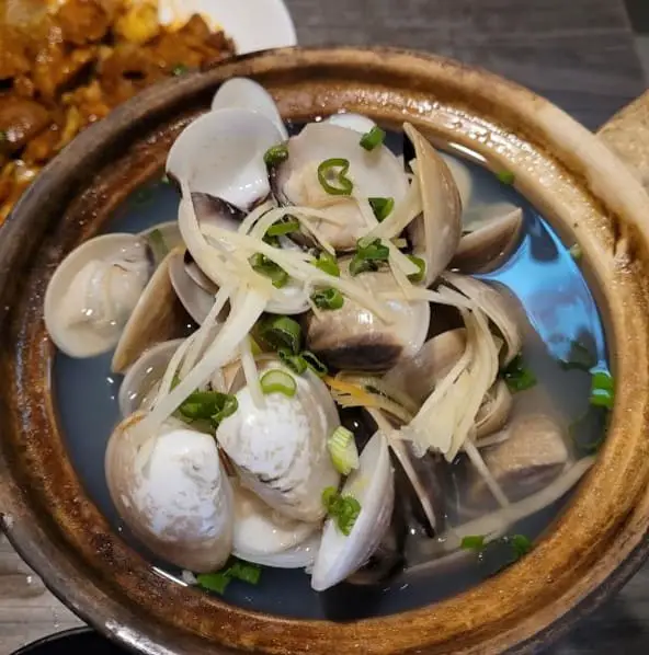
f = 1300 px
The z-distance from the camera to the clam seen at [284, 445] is 36.1 cm.
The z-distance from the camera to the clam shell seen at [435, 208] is 38.9 cm.
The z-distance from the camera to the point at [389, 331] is 38.2 cm.
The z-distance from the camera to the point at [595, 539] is 37.6 cm.
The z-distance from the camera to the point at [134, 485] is 36.5 cm.
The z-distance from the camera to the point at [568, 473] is 40.0 cm.
